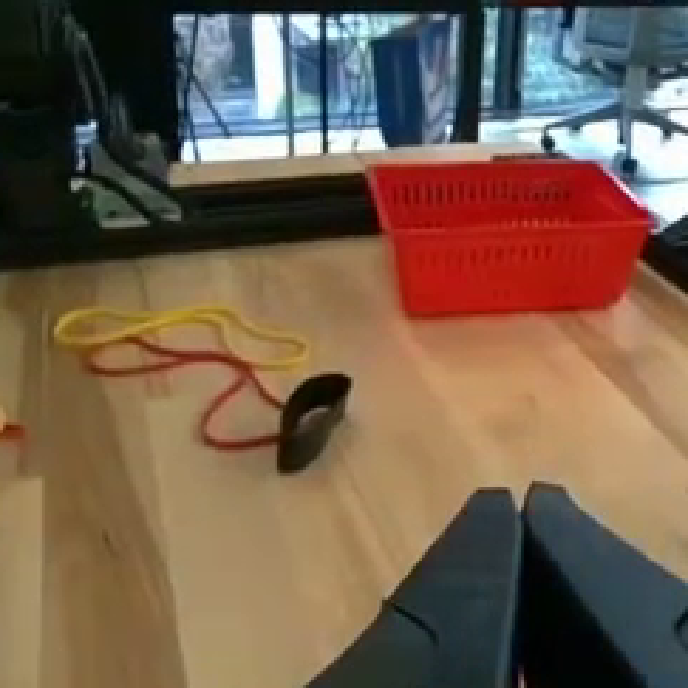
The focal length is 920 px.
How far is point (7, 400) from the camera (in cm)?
42.7
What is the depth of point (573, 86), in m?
3.613
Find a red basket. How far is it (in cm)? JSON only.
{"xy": [508, 230], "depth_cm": 49.0}
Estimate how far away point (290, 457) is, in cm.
38.5
